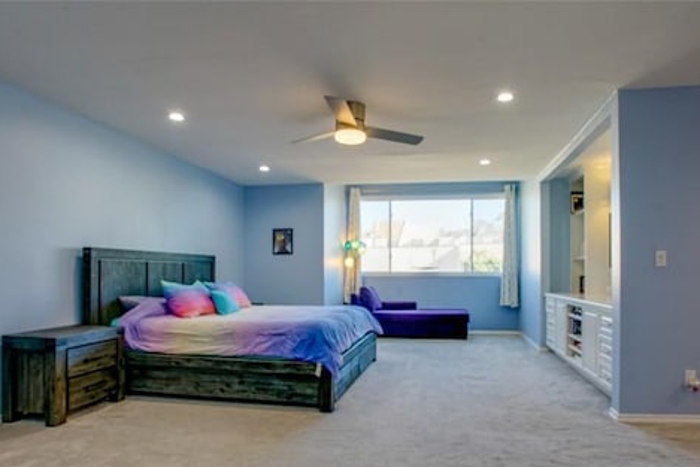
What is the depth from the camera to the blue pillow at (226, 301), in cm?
487.9
